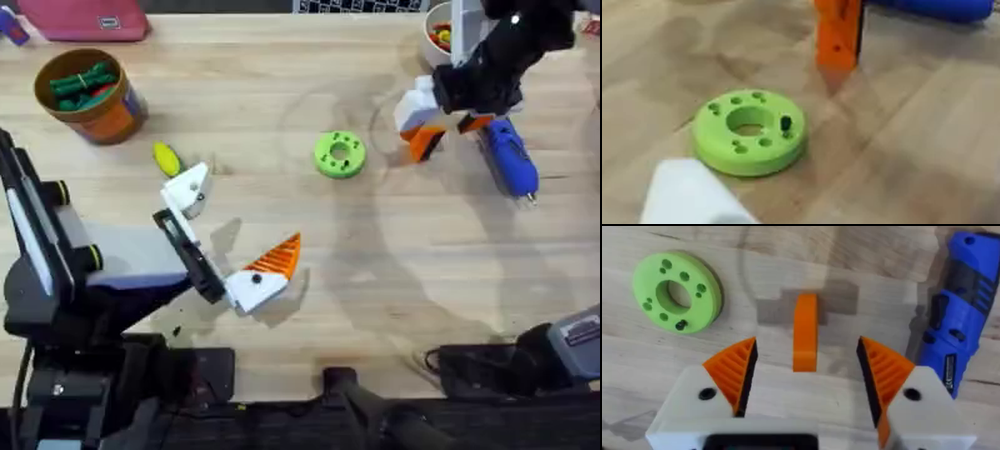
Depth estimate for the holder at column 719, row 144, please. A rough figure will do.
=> 405 mm
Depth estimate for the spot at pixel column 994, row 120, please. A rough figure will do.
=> 473 mm
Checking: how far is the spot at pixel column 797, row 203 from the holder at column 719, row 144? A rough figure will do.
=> 73 mm
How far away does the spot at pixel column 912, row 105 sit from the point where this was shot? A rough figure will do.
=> 485 mm
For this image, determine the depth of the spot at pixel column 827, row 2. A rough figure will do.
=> 430 mm
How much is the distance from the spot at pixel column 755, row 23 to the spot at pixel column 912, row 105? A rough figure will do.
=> 208 mm
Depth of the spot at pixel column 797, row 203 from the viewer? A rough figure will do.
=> 388 mm
